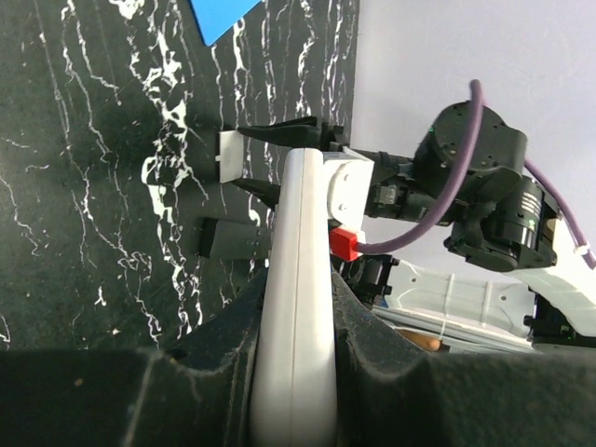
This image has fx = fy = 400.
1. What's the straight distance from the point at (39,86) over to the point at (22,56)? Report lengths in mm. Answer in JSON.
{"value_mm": 16}
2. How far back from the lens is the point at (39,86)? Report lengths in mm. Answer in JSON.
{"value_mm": 216}
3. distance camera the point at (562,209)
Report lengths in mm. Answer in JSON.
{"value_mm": 367}
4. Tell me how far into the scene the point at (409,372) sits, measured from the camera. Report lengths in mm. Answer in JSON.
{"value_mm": 42}
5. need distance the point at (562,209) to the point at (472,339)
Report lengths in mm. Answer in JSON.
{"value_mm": 477}
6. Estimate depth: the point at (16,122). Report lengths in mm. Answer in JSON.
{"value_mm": 209}
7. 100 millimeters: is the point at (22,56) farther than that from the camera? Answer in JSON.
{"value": true}
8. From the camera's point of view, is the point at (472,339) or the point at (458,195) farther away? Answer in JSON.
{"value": "point at (472,339)"}
